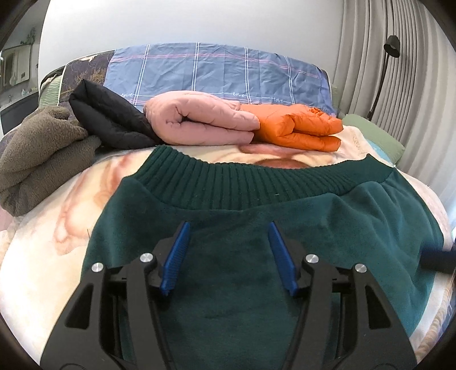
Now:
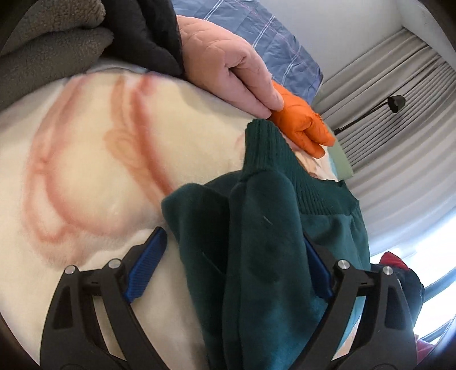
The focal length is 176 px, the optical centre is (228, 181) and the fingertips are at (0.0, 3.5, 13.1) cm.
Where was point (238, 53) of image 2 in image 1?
[169, 107]
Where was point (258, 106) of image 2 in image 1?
[231, 134]
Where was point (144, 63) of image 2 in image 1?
[125, 146]
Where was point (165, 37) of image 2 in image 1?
[131, 124]
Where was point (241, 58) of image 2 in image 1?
[175, 109]
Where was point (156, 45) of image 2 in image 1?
[124, 133]
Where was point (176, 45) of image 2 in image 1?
[141, 125]
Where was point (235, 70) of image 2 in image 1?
[189, 118]
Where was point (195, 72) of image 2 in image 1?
[161, 136]
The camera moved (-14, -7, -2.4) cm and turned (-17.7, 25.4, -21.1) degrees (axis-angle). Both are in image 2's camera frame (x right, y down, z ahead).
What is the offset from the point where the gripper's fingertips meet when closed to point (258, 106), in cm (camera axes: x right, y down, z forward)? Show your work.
Same point in image 1: (231, 134)
Lens distortion: small
Corrected for the turn = (231, 134) rotated by (17.7, -25.4, 21.1) degrees = (177, 51)
Shift in x = 177 − 258 = -81 px
Pixels from centre = 177 − 228 = -51 px
Depth = (focal length × move right − pixels from centre × move ahead) ÷ shift = (176 × (-14) − (-51) × (-2.4)) ÷ (-81) = (-2464 − 122.4) ÷ (-81) = -2586.4 ÷ (-81) = 31.9 cm
Right of the camera ≈ 6.0 cm
Down from the camera ≈ -14.9 cm
Offset = (right, down, depth) − fingertips = (6.0, -14.9, 31.9) − (0.0, 3.5, 13.1) = (6.0, -18.4, 18.8) cm
Would closing now pinch that exact spot? no
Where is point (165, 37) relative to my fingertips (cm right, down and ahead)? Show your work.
Same point in image 1: (131, 124)
Lens distortion: too large to triangulate
Estimated depth ≈ 16.6 cm
Right of the camera ≈ -8.6 cm
Down from the camera ≈ -19.6 cm
Offset = (right, down, depth) − fingertips = (-8.6, -19.6, 16.6) − (0.0, 3.5, 13.1) = (-8.6, -23.1, 3.5) cm
Would closing now pinch that exact spot? no
